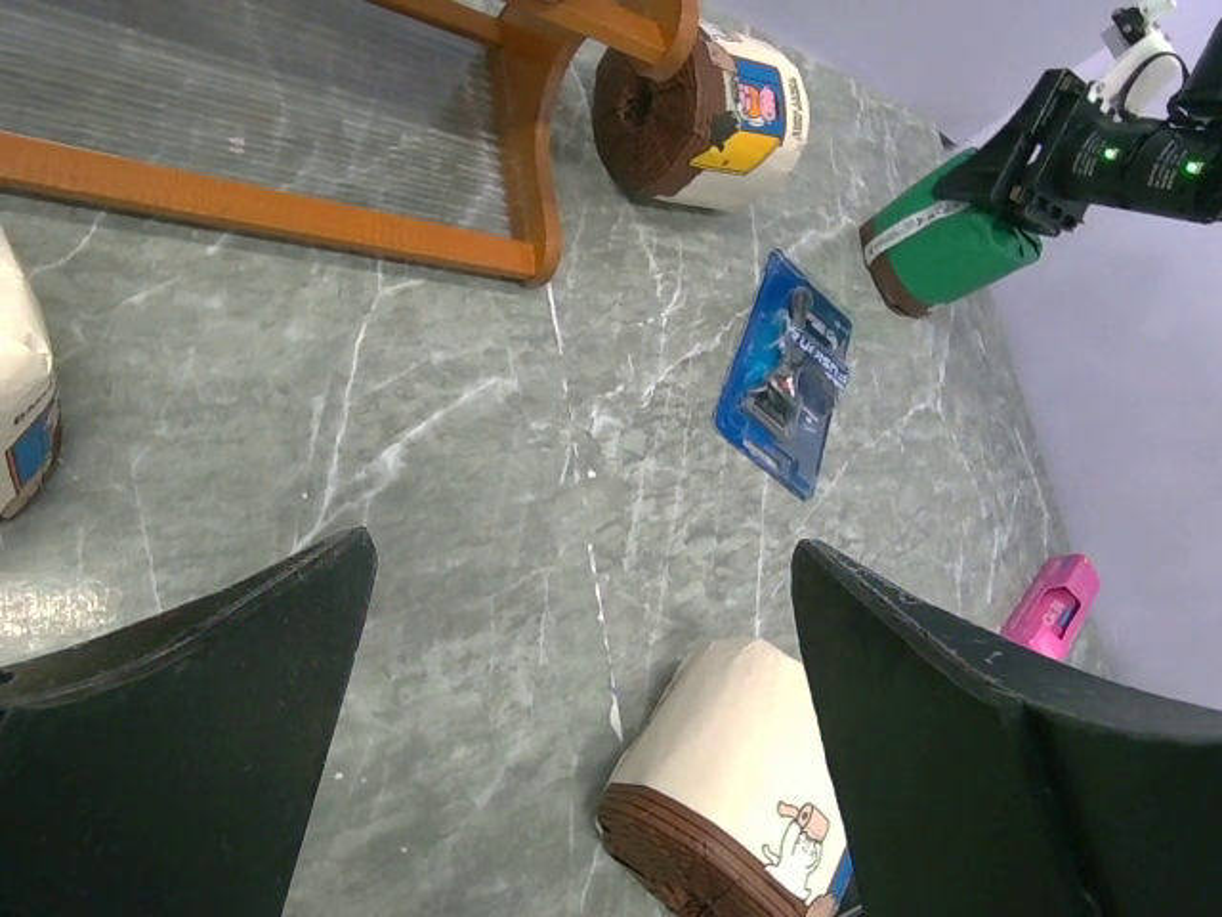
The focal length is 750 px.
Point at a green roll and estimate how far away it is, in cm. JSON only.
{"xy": [930, 249], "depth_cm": 64.9}
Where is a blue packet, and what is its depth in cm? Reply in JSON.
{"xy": [787, 381], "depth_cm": 55.5}
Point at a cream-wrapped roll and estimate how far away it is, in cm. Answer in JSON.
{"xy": [718, 810], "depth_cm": 32.0}
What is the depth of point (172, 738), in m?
0.083
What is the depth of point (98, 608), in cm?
29.1
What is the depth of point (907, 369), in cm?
68.9
